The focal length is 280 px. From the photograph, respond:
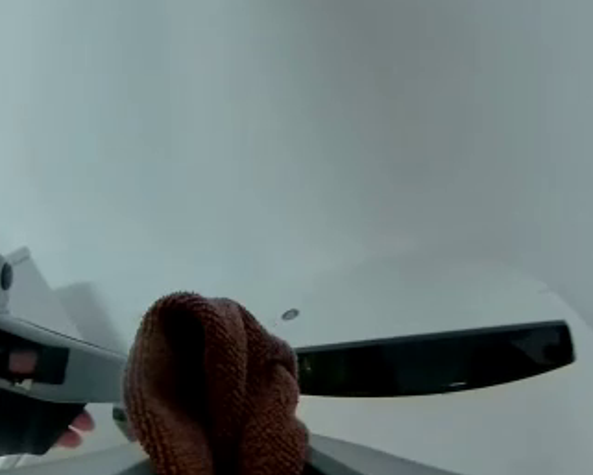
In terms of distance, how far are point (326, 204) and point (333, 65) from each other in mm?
194

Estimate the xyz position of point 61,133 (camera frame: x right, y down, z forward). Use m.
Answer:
(-0.453, -0.229, 0.432)

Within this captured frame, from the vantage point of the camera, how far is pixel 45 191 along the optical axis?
1.574 feet

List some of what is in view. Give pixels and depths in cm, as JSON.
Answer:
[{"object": "bunched cloth", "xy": [215, 427], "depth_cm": 6.3}]

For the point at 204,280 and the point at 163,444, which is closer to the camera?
the point at 163,444

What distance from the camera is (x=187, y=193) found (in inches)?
17.74

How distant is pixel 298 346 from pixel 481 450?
183 millimetres

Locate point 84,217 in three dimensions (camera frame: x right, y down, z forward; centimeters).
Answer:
(-44.4, -5.8, 49.0)

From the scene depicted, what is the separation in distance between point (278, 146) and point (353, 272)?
0.212 m

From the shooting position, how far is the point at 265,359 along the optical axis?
82 millimetres

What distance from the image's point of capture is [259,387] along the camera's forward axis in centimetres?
7.6

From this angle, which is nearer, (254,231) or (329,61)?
(329,61)

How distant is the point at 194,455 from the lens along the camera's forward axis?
5.4cm

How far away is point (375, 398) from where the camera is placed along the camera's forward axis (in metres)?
0.214

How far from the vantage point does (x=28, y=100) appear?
409mm

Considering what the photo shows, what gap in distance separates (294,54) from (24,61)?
556mm

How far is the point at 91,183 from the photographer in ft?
1.522

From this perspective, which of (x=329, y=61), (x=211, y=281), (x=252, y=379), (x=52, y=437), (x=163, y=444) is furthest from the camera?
(x=211, y=281)
